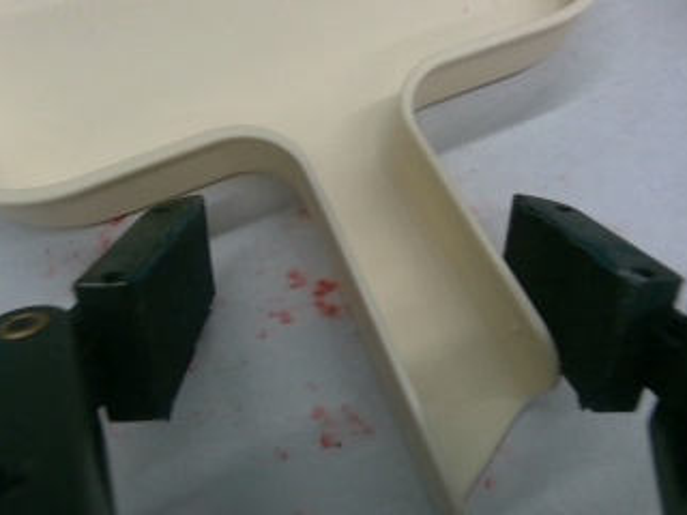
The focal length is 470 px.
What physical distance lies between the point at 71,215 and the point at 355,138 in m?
0.066

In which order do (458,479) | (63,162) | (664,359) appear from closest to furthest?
(664,359) < (458,479) < (63,162)

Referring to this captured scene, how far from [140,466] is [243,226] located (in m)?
0.053

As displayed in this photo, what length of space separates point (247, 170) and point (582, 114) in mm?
86

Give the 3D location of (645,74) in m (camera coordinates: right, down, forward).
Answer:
(0.081, -0.049, 0.126)

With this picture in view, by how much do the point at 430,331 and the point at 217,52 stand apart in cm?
9.1

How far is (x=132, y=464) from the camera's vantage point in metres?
0.088

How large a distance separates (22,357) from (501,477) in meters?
0.084

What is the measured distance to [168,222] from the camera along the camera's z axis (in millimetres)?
79

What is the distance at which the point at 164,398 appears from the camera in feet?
0.231

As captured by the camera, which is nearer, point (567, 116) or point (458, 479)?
point (458, 479)

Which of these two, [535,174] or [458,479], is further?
[535,174]

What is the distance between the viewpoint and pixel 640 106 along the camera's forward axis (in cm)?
12.2

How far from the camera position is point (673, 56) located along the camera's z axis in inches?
5.04

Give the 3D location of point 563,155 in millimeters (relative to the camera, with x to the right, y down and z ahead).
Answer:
(54, -25, 116)

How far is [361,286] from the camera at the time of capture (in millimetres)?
97

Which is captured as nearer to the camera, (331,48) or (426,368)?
(426,368)

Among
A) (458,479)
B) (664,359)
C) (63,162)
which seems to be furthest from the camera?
(63,162)

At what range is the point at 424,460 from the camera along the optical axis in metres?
0.089

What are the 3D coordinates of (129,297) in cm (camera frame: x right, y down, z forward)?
(-2.9, 0.5, 6.2)

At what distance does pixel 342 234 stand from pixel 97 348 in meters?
0.052

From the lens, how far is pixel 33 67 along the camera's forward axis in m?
0.119

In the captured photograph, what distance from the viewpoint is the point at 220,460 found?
0.293 ft
